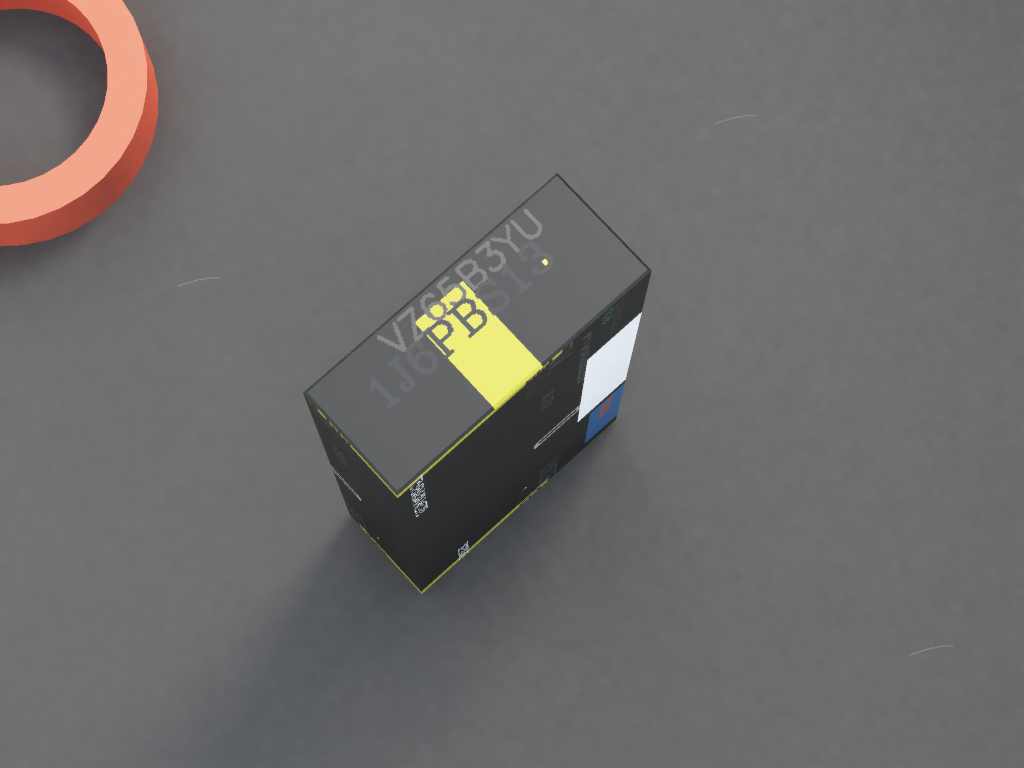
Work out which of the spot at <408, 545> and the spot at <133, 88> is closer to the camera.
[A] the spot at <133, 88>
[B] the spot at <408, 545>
B
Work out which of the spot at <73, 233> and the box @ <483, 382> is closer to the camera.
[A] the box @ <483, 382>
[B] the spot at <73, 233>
A
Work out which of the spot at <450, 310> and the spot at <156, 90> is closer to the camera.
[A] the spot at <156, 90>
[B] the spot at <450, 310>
B
